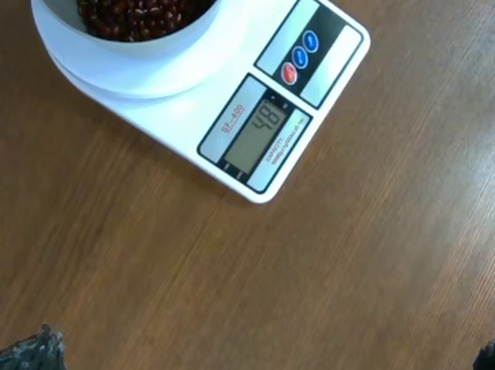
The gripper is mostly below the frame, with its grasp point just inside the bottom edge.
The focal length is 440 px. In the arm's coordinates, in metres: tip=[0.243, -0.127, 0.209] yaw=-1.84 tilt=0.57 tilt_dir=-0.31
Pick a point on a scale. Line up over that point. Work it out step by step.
Scale: pixel (230, 100)
Where the gripper would land: (265, 291)
Gap right in the picture: about -0.026 m
Gap up in the picture: about 0.132 m
Picture right, in the arm's axes = (cos(yaw), sin(yaw)) = (cos(-1.84), sin(-1.84)) = (-0.266, -0.964)
Picture up, in the arm's axes = (-sin(yaw), cos(yaw)) = (0.964, -0.266)
Move = gap right * picture right + gap up * picture up = -0.026 * (-0.266, -0.964) + 0.132 * (0.964, -0.266) = (0.134, -0.010) m
Target = tip + move = (0.243, -0.127) + (0.134, -0.010) = (0.377, -0.137) m
Length of the move = sqrt(0.134^2 + (-0.010)^2) = 0.134 m
Lined up already (within 0.02 m)? 0.134 >= 0.02, so no
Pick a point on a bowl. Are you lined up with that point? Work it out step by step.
Bowl: pixel (171, 46)
Where the gripper would land: (265, 291)
Gap right in the picture: about -0.058 m
Gap up in the picture: about 0.148 m
Picture right, in the arm's axes = (cos(yaw), sin(yaw)) = (cos(-1.84), sin(-1.84)) = (-0.266, -0.964)
Picture up, in the arm's axes = (-sin(yaw), cos(yaw)) = (0.964, -0.266)
Move = gap right * picture right + gap up * picture up = -0.058 * (-0.266, -0.964) + 0.148 * (0.964, -0.266) = (0.158, 0.017) m
Target = tip + move = (0.243, -0.127) + (0.158, 0.017) = (0.401, -0.110) m
Length of the move = sqrt(0.158^2 + 0.017^2) = 0.159 m
Lined up (within 0.02 m)? 0.159 >= 0.02, so no
